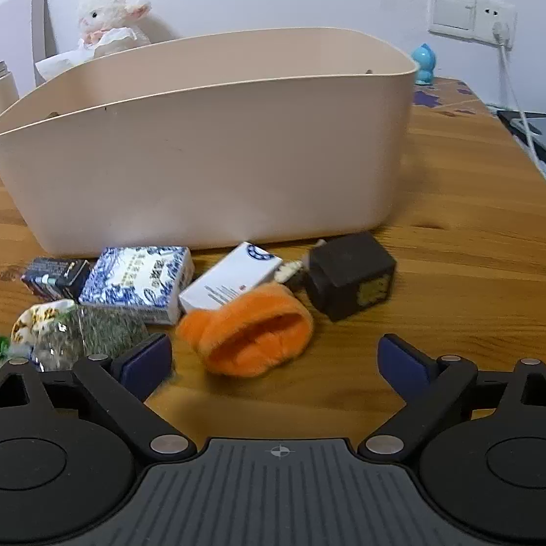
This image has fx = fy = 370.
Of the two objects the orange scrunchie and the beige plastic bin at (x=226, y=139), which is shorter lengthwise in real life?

orange scrunchie

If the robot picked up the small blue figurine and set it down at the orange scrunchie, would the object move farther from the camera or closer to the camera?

closer

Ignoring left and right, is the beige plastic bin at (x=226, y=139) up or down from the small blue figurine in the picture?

down

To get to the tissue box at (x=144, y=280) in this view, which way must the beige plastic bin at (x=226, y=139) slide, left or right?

left

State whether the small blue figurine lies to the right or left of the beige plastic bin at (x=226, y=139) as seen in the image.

right

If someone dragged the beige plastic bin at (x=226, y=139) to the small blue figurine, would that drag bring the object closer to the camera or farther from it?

farther

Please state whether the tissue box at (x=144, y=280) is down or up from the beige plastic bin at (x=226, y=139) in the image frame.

down

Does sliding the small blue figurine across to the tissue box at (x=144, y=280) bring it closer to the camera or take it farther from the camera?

closer

